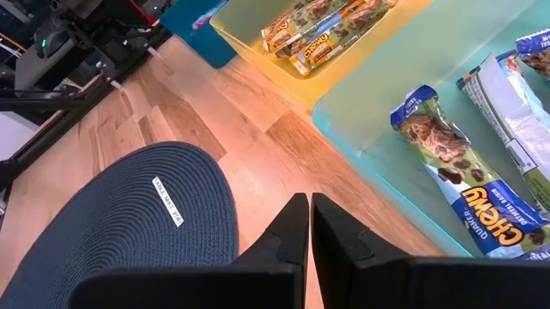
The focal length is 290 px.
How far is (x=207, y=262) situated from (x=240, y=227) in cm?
4.1

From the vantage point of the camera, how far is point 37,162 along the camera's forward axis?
62.3 cm

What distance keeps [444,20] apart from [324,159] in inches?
5.64

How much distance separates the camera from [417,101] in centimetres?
20.6

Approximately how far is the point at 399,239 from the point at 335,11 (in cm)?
26.1

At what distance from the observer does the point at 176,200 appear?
32.2 cm

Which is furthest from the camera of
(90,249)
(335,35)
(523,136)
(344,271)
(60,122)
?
(60,122)

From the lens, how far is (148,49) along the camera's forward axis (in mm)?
640

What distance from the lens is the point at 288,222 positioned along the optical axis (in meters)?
0.08

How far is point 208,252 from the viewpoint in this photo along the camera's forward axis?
26.1cm

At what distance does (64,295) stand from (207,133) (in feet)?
0.80

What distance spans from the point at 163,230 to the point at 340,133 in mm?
213

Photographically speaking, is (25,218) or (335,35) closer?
(335,35)

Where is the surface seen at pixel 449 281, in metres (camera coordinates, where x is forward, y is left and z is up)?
(0.034, -0.021, -0.015)

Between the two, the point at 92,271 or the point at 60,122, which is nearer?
the point at 92,271

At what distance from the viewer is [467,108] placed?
211 mm

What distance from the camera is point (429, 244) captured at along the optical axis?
17.8cm

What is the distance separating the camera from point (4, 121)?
2763mm

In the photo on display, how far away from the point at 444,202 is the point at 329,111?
96mm

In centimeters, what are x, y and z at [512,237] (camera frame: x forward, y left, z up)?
(14.4, -12.2, -4.3)

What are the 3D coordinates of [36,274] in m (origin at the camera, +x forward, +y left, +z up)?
(0.381, 0.312, -0.158)

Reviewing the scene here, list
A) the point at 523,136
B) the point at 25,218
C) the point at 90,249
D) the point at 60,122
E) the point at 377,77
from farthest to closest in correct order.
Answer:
the point at 60,122 > the point at 25,218 > the point at 90,249 > the point at 377,77 > the point at 523,136
